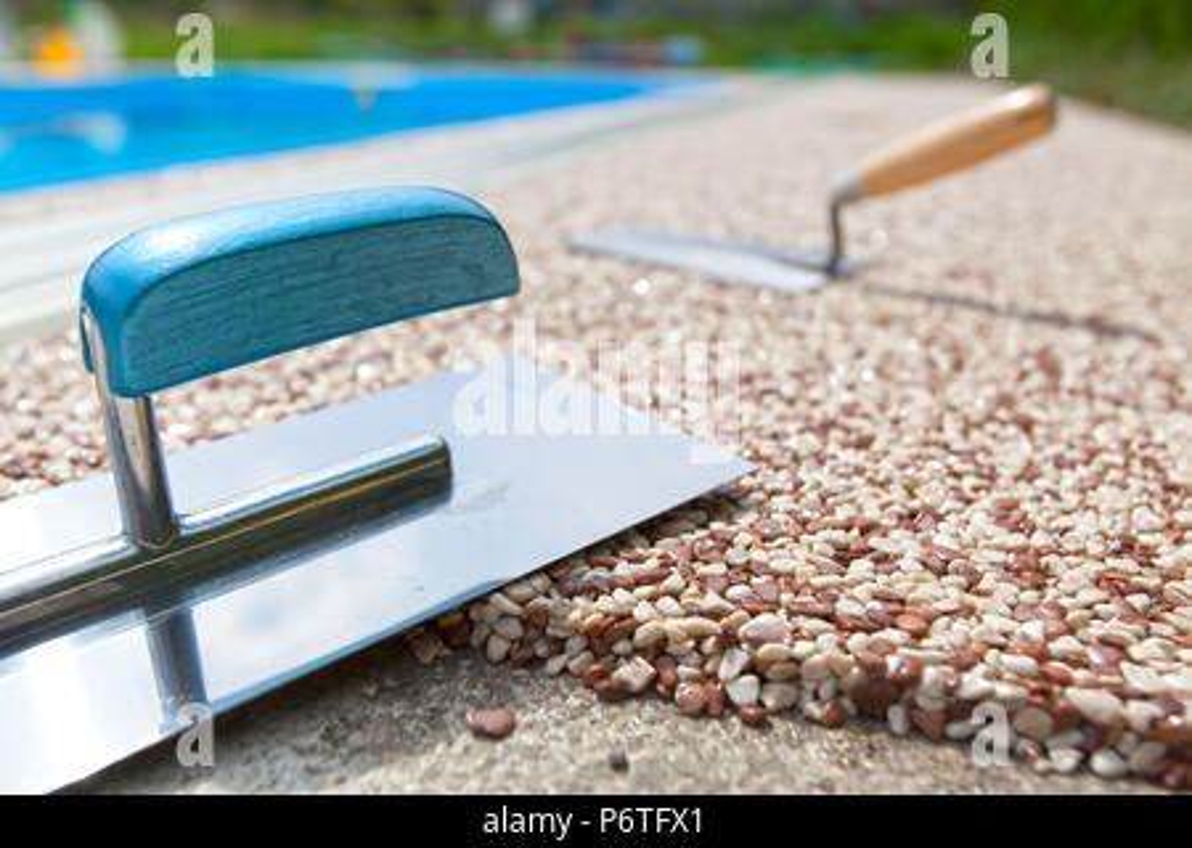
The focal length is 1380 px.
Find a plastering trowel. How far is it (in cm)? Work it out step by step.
Position in the image: (848, 186)
Endpoints: (573, 245), (1050, 112)
Apparent size = sqrt((1050 - 573)^2 + (245 - 112)^2) = 495 px
Real size: about 25.5 cm
Depth = focal length * real size / apparent size = 1380 * 25.5 / 495 = 71.1 cm
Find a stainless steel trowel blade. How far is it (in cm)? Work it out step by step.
Position in the image: (719, 258)
Endpoints: (576, 239), (854, 268)
Apparent size = sqrt((854 - 576)^2 + (268 - 239)^2) = 280 px
Real size: about 15.7 cm
Depth = focal length * real size / apparent size = 1380 * 15.7 / 280 = 77.4 cm
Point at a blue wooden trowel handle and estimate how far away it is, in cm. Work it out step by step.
Position in the image: (284, 279)
Endpoints: (94, 321), (501, 231)
Apparent size = sqrt((501 - 94)^2 + (321 - 231)^2) = 417 px
Real size: about 13.1 cm
Depth = focal length * real size / apparent size = 1380 * 13.1 / 417 = 43.4 cm
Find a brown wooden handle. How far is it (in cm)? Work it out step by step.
Position in the image: (960, 141)
Endpoints: (854, 184), (1052, 102)
Apparent size = sqrt((1052 - 854)^2 + (184 - 102)^2) = 214 px
Real size: about 10.8 cm
Depth = focal length * real size / apparent size = 1380 * 10.8 / 214 = 69.6 cm
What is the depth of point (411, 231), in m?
0.451
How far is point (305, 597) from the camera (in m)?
0.452
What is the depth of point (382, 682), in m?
0.445
